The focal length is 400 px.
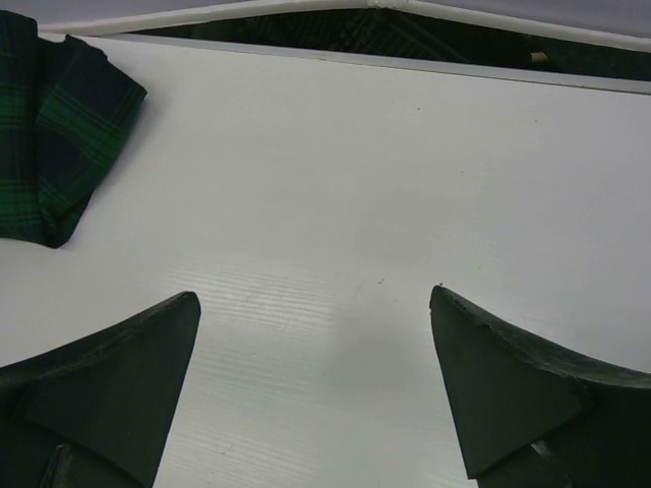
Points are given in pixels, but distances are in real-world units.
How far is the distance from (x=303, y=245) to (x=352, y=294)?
5.9 cm

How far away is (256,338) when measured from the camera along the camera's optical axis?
33.7cm

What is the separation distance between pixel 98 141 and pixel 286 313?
23.6cm

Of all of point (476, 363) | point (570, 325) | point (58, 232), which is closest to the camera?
point (476, 363)

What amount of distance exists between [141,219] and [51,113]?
12.0 centimetres

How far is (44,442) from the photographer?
0.225 ft

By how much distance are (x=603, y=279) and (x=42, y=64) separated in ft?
1.709

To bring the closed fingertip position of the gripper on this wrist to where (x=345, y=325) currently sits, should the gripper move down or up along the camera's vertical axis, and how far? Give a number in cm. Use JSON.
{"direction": "down", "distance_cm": 4.5}

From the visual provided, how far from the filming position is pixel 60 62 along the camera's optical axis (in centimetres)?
36.0

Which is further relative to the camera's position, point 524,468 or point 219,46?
point 219,46

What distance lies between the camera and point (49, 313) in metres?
0.368

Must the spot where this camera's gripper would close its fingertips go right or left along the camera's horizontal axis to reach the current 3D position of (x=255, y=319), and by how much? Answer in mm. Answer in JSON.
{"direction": "left", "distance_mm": 55}

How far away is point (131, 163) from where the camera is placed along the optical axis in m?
0.386

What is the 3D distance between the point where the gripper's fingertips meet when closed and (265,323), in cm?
20.0

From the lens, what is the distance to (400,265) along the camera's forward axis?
0.332 meters

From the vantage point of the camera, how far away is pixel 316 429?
1.041ft

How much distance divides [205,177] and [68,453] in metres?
0.321

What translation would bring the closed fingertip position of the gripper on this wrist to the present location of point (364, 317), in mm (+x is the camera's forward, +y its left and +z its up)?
(179, -35, -38)

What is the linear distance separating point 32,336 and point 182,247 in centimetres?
16.4

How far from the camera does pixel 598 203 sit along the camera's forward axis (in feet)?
1.050

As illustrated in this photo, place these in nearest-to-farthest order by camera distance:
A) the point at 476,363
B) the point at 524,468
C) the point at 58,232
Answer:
the point at 524,468 → the point at 476,363 → the point at 58,232

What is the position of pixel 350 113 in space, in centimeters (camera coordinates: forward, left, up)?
(36.4, -2.1, 12.1)

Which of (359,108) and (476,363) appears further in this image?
(359,108)

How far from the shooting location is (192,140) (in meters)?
0.381

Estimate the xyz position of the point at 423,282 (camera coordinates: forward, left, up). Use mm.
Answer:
(327, -78, -29)

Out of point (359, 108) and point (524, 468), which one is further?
point (359, 108)

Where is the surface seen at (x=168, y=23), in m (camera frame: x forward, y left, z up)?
(0.426, 0.170, 0.239)
